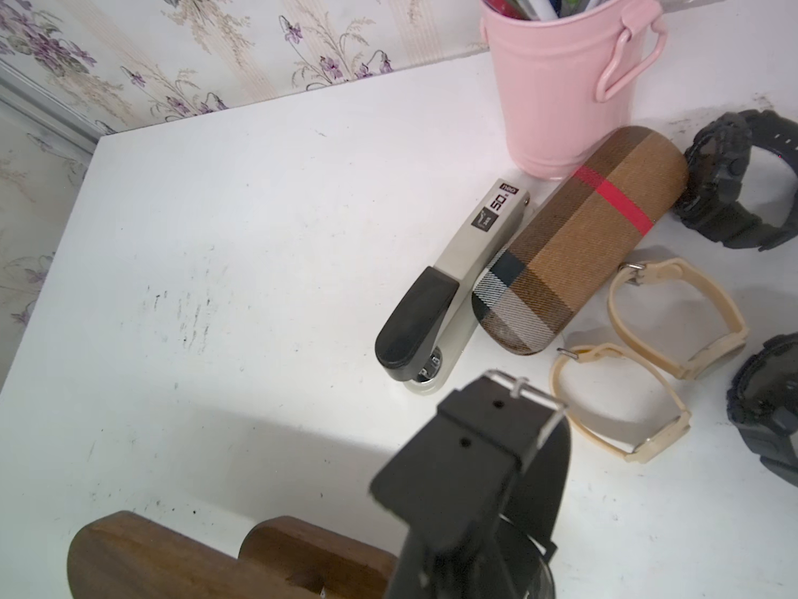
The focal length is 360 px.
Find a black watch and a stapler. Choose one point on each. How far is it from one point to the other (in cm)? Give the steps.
Black watch: at (710, 211), depth ≈ 20.5 cm
Stapler: at (425, 335), depth ≈ 21.0 cm
Gap across the image ≈ 17.6 cm
Depth gap = 21.0 - 20.5 = 0.5 cm
Straight-line distance = √(gap across the image² + depth gap²) = √(17.6² + 0.5²) = 17.6 cm
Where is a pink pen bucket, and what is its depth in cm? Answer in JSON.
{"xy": [571, 64], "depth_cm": 18.8}
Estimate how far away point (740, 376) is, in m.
0.199
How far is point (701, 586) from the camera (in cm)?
18.7
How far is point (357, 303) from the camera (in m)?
0.300
